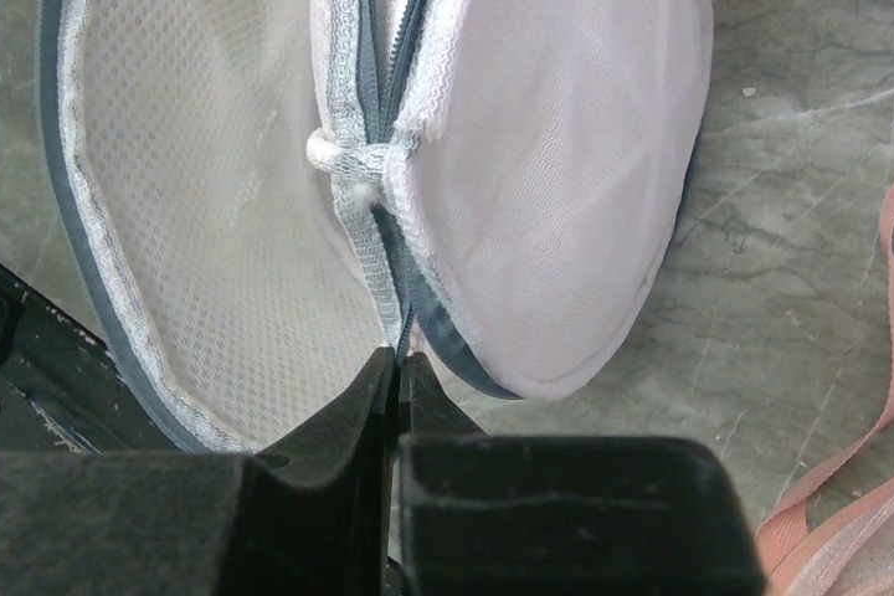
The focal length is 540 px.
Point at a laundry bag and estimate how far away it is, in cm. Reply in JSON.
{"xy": [360, 174], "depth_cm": 11.5}
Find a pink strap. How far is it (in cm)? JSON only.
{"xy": [784, 530], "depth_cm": 19.3}
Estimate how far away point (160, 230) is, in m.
0.182
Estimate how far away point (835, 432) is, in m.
0.193
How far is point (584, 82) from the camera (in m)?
0.149
